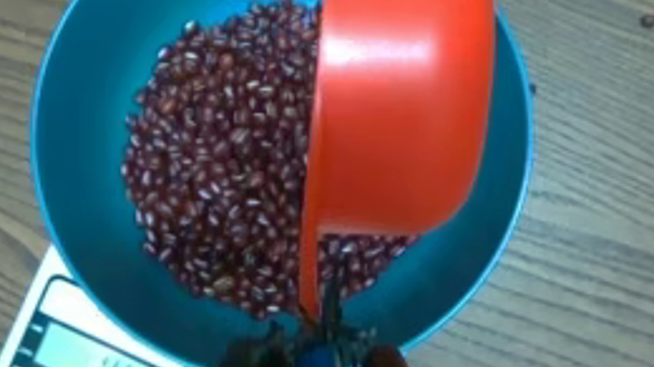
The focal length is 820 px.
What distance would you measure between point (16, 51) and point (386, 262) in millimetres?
199

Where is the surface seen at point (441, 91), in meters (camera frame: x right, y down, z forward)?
(0.018, -0.015, 0.130)

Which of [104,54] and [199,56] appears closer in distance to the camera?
[104,54]

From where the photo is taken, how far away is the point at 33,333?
0.347 metres

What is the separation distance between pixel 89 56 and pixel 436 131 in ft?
0.637

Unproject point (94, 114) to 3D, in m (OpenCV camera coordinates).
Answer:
(-0.087, -0.026, 0.305)

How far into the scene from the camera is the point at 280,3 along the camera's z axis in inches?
13.05

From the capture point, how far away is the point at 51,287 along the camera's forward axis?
1.135ft

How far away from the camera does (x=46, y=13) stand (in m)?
0.379

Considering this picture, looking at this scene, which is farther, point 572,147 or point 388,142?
point 572,147

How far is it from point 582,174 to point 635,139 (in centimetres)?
3.0

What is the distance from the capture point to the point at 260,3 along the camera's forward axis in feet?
1.088

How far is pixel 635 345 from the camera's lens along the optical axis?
1.198ft

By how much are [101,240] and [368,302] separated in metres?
0.102

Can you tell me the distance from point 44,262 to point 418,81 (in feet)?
0.853

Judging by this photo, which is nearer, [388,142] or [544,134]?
[388,142]

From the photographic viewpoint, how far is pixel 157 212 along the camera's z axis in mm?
317

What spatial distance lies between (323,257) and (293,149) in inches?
1.68

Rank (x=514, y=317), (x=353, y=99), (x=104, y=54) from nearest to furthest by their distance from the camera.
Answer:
(x=353, y=99) < (x=104, y=54) < (x=514, y=317)

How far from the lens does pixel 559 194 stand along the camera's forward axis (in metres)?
0.371

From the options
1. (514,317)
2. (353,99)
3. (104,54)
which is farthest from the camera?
(514,317)

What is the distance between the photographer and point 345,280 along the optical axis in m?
0.320

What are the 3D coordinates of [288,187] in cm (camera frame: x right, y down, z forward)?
(-1.5, 0.1, 31.2)
